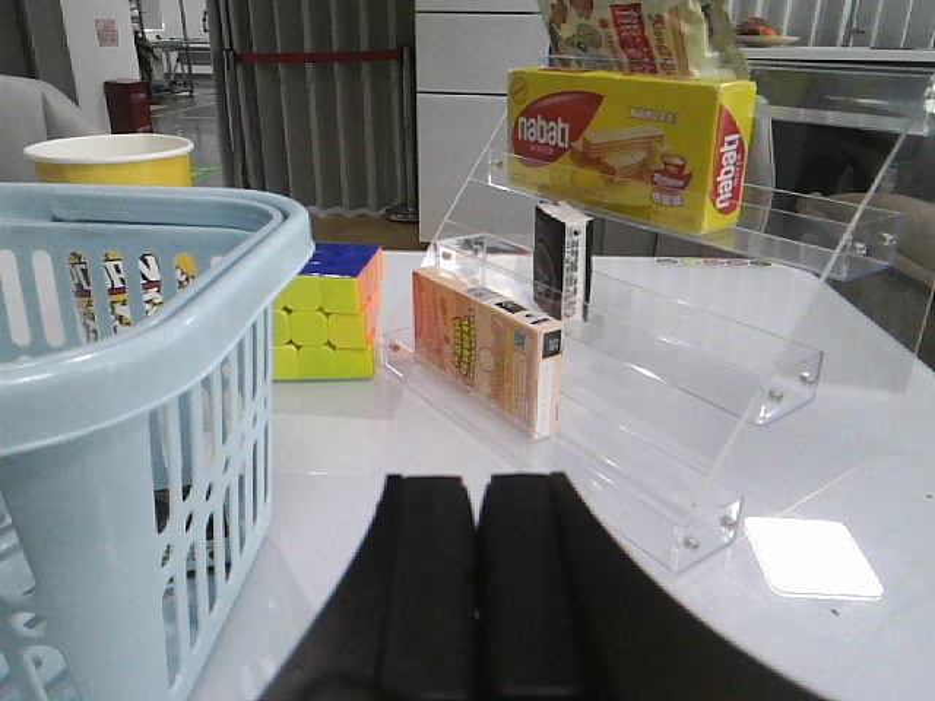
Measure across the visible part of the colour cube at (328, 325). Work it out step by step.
Real size ≈ 11.4 cm
Endpoints: (328, 243), (328, 377)
Apparent size = 377 − 243 = 134 px
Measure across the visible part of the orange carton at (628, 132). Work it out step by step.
Real size ≈ 8.9 cm
Endpoints: (623, 213), (633, 75)
Apparent size = √((633 − 623)² + (213 − 75)²) = 138 px
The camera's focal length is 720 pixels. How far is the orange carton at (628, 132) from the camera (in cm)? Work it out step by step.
Distance from the camera = focal length × real size ÷ apparent size = 720 × 8.9 ÷ 138 = 46.4 cm
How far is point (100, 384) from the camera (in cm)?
18.7
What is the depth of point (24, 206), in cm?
38.1
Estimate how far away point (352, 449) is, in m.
0.490
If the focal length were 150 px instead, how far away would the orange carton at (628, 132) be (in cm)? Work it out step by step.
Distance from the camera = focal length × real size ÷ apparent size = 150 × 8.9 ÷ 138 = 9.7 cm
